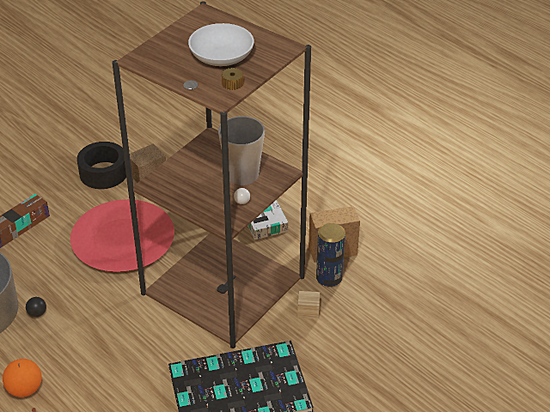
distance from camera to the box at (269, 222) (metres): 2.21
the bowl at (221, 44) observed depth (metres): 1.75
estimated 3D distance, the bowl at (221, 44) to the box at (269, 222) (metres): 0.56
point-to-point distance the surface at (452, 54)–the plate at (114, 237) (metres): 1.04
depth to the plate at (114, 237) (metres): 2.21
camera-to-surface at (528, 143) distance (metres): 2.45
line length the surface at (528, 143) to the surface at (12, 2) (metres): 1.44
